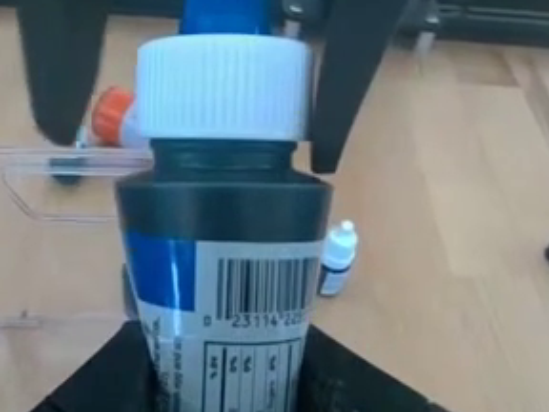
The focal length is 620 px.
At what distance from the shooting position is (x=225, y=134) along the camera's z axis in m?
0.087

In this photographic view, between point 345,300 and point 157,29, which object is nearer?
point 345,300

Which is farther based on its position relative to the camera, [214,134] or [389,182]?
[389,182]

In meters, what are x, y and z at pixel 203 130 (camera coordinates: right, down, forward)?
(-0.010, -0.010, 0.087)

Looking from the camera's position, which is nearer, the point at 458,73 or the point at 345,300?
the point at 345,300

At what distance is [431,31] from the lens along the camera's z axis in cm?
52.2

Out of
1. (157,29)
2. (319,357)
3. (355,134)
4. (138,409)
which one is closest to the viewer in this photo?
(138,409)

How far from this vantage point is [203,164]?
0.089 meters

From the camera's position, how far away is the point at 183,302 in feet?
0.281

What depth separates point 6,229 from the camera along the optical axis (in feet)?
1.124

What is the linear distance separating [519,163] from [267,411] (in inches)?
15.79

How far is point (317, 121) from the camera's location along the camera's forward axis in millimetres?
96

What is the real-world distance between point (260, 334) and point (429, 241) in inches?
12.46

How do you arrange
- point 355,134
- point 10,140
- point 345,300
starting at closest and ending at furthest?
point 345,300, point 10,140, point 355,134

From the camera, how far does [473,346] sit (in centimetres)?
34.1

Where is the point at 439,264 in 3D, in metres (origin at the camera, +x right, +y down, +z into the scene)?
(0.093, 0.034, 0.377)

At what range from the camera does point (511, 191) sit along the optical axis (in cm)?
43.1

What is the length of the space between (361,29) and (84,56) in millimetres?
45

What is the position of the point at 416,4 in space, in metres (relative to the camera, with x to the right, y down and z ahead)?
(0.109, -0.159, 0.534)

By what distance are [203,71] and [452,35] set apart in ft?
1.645

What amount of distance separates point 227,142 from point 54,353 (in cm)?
24.4

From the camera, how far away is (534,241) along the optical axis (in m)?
0.403

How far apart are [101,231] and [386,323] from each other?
167mm
